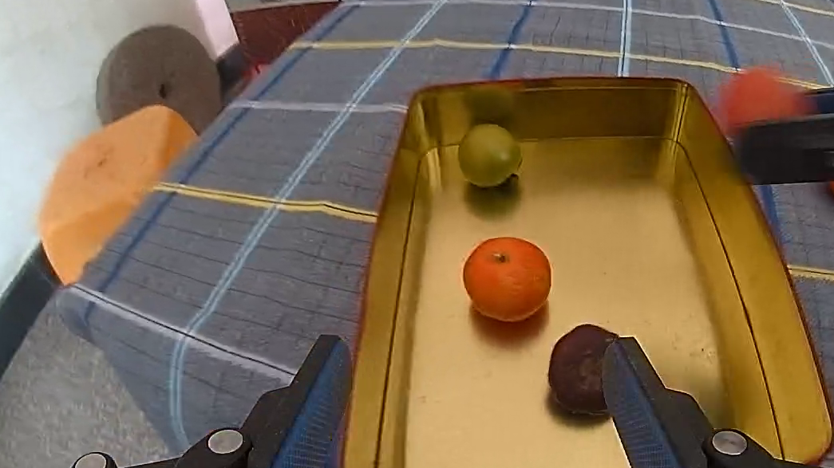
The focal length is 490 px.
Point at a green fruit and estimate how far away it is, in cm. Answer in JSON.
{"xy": [489, 155], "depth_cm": 27.9}
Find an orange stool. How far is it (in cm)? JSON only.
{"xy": [106, 186], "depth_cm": 63.0}
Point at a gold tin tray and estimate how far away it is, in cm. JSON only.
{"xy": [633, 234], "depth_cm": 26.5}
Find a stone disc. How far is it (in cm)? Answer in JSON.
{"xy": [158, 75], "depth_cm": 129.1}
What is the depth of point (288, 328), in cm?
24.1
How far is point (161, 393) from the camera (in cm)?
22.6
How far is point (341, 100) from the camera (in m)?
0.391
